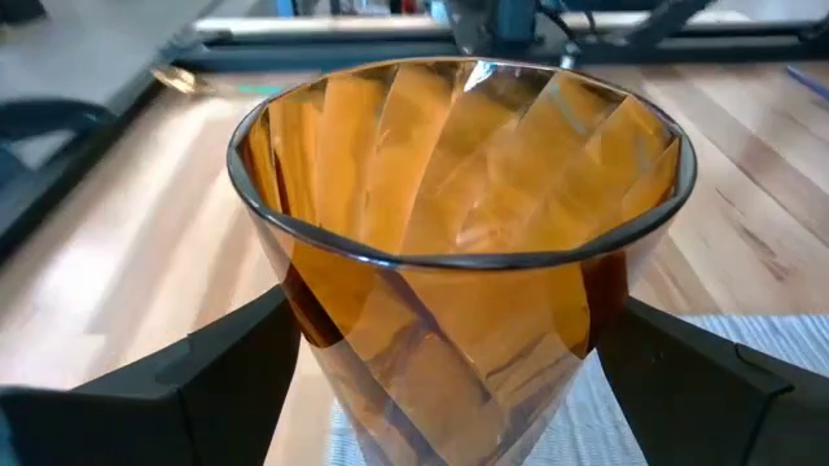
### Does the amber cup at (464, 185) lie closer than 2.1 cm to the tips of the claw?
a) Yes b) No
b)

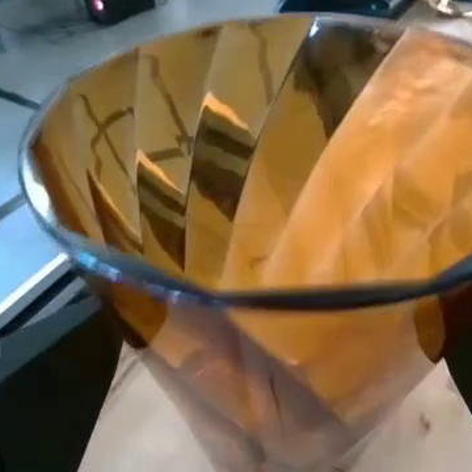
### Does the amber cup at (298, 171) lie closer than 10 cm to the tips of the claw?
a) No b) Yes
b)

